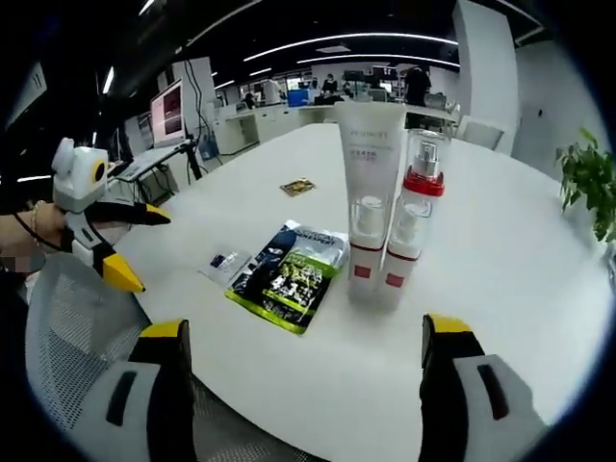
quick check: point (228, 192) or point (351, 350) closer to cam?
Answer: point (351, 350)
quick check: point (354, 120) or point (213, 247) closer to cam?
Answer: point (354, 120)
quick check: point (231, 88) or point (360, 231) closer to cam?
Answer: point (360, 231)
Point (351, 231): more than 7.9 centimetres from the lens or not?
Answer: yes
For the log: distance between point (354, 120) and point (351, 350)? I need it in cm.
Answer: 20.9 centimetres
